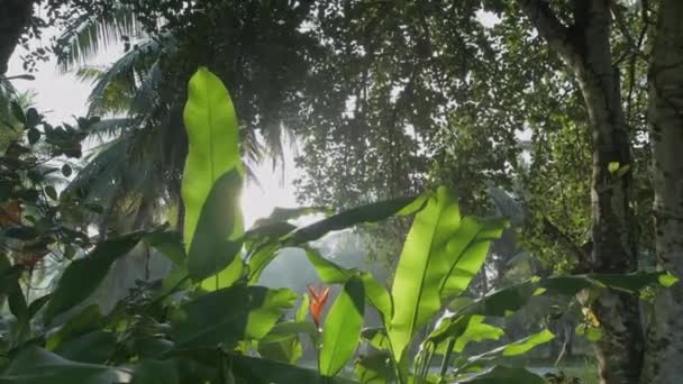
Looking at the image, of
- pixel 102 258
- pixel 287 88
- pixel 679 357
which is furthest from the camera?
pixel 287 88

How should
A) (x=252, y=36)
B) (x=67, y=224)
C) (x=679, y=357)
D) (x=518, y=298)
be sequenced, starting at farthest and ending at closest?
1. (x=252, y=36)
2. (x=679, y=357)
3. (x=67, y=224)
4. (x=518, y=298)

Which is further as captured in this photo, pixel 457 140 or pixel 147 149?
pixel 147 149

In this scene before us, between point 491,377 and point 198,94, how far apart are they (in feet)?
2.59

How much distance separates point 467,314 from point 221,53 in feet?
11.3

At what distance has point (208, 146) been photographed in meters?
1.10

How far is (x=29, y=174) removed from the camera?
1.88 meters

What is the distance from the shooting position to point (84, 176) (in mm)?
17188

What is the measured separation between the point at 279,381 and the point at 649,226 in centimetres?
425

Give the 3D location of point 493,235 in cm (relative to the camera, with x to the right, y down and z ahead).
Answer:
(32, 9, 141)

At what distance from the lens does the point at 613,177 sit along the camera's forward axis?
135 inches

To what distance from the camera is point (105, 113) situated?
56.5 feet

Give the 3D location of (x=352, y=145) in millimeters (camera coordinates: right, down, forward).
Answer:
(93, -406, 5762)

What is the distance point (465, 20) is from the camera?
4984 mm

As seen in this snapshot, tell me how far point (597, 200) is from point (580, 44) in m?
0.90

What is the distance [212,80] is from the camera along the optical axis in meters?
1.09

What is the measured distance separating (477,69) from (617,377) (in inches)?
103

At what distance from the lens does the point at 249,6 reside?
4.60 metres

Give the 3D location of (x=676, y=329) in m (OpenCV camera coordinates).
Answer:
(1.46, 0.60, 2.89)

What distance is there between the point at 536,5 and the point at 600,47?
450 mm

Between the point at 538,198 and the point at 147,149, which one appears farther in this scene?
the point at 147,149

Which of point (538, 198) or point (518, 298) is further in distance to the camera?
point (538, 198)

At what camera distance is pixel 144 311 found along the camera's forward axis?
4.01 feet
